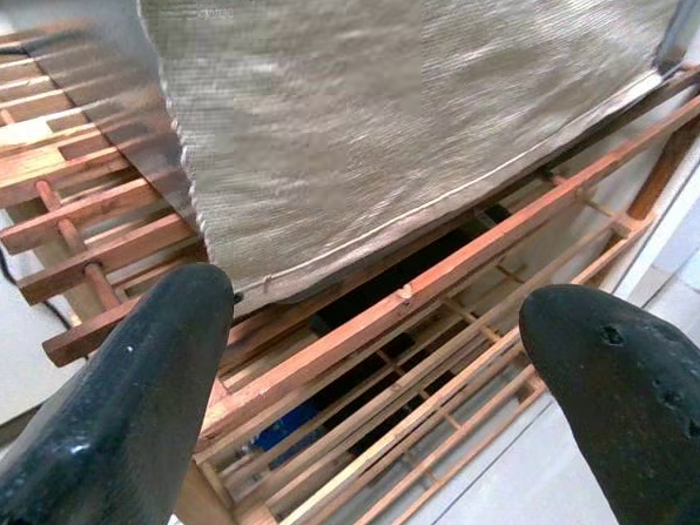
Between the spot at (433, 156) and the spot at (89, 220), the more distant from the lens is the spot at (89, 220).
In camera coordinates, the spot at (260, 147) has a depth of 142 millimeters.
From where the picture was taken, the rack at (441, 277) is about 230 millimeters away.
